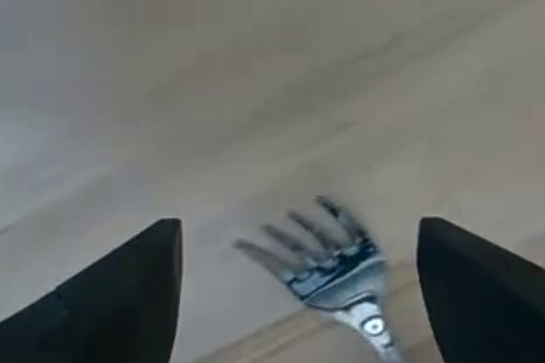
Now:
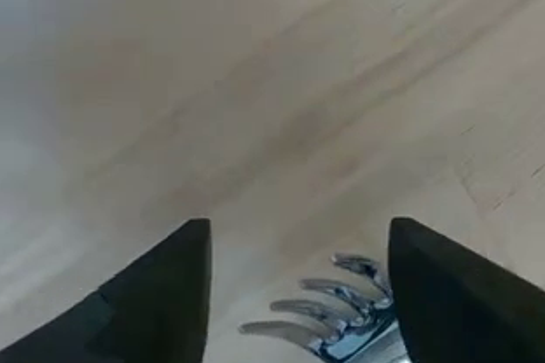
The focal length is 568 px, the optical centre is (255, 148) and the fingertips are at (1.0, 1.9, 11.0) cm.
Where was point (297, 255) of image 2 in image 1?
[284, 193]
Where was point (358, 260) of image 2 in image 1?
[331, 203]
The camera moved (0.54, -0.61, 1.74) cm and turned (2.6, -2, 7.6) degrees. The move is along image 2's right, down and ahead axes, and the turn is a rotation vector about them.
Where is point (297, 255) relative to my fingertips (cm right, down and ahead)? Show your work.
In image 1: (284, 193)
Lens distortion: small
Without the rotation = (284, 193) rotated by (-2.6, 2, -7.6) degrees = (312, 214)
Parallax in y = 214 - 255 = -41 px
Pixels from centre = 214 - 148 = 66 px
Depth = (focal length * move down - pixels from centre * move ahead) / parallax = (568 * (-0.61) - 66 * 1.74) / (-41) = (-346.48 - 114.84) / (-41) = -461.32 / (-41) = 11.3 cm
Right of the camera = (x - centre x) * depth / focal length = (297 - 255) * 11.3 / 568 = 0.8 cm
Down from the camera = (y - centre y) * depth / focal length = (255 - 148) * 11.3 / 568 = 2.1 cm
Offset = (right, down, depth) - fingertips = (0.8, 2.1, 11.3) - (1.0, 1.9, 11.0) = (-0.2, 0.2, 0.3) cm
Between the fingers? yes
